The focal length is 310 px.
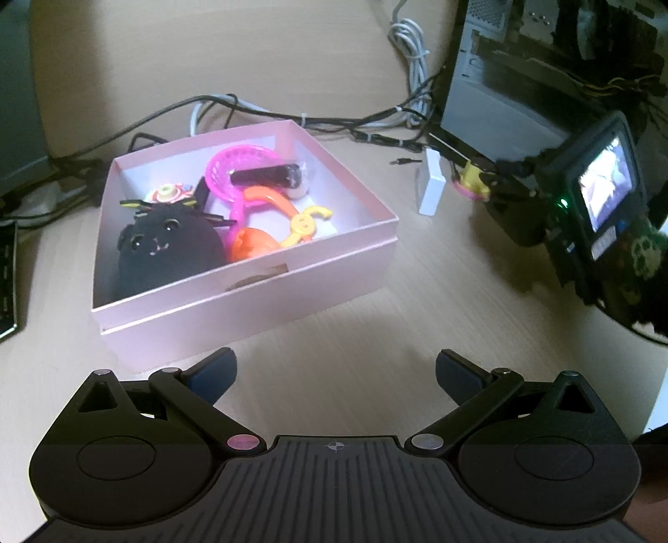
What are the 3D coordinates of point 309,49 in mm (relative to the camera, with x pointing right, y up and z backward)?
(-31, 304, -343)

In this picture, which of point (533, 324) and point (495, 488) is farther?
point (533, 324)

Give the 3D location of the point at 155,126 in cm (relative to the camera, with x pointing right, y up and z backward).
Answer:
(-22.6, 18.9, -31.9)

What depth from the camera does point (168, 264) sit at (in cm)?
14.9

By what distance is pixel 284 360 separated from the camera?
197 millimetres

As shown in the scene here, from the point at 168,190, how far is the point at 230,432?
0.905 feet

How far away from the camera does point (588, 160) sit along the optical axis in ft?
0.432

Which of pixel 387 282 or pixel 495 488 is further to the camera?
pixel 387 282

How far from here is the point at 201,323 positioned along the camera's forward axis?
172mm

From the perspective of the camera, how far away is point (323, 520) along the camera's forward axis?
4.0 cm

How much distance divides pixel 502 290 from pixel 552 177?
0.443ft

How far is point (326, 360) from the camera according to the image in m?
0.200

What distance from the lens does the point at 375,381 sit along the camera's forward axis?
19.3 cm

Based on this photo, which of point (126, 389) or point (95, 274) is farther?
point (95, 274)

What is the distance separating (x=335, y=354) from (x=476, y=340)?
0.110 m

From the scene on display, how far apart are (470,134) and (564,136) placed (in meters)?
0.142

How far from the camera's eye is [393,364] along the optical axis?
0.663ft

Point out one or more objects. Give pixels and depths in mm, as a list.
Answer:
- desk (378,296): 240 mm
- orange scoop (255,242): 221 mm
- pink box (251,293): 174 mm
- pink toy sieve (238,167): 291 mm
- dark cylinder (267,176): 268 mm
- black plush cat (167,247): 147 mm
